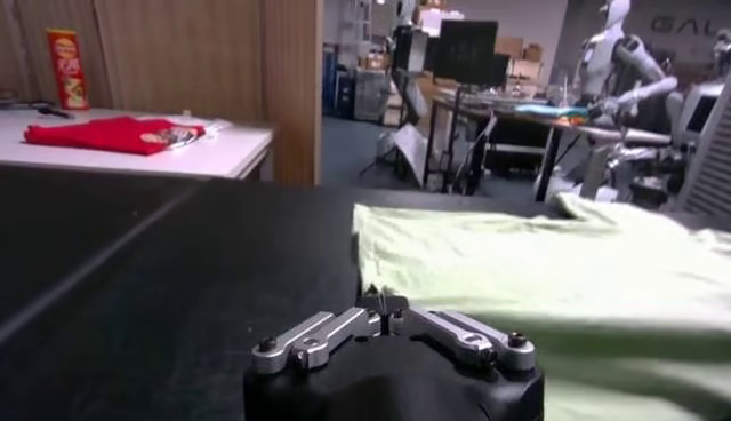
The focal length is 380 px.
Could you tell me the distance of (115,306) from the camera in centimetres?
30.3

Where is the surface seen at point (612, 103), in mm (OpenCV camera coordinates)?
(1564, -684, 2357)

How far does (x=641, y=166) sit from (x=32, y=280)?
6.154 feet

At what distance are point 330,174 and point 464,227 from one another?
9.827 feet

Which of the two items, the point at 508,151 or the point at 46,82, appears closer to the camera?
the point at 46,82

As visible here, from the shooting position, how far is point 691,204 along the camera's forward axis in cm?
135.5

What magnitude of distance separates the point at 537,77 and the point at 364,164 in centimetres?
440.3

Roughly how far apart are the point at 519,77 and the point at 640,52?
14.952ft

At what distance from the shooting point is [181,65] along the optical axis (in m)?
1.248

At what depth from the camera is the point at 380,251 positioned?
415 mm

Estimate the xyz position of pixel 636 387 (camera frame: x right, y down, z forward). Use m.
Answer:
(0.183, 0.118, 0.251)

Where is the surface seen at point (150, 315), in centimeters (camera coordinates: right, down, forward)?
(-17.2, 8.2, 29.6)

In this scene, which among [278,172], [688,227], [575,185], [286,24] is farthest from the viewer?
[575,185]

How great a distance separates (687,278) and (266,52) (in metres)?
1.273

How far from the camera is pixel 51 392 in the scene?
8.87 inches

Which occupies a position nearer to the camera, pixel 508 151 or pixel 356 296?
pixel 356 296

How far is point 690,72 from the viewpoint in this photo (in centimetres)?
656.9

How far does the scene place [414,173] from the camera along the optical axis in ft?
10.864

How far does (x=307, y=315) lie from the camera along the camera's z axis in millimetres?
312

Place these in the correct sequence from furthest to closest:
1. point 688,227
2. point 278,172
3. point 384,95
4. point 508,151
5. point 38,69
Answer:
point 384,95
point 508,151
point 38,69
point 278,172
point 688,227

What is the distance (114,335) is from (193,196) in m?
0.287

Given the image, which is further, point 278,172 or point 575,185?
point 575,185

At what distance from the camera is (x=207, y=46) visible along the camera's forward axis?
124.7 cm
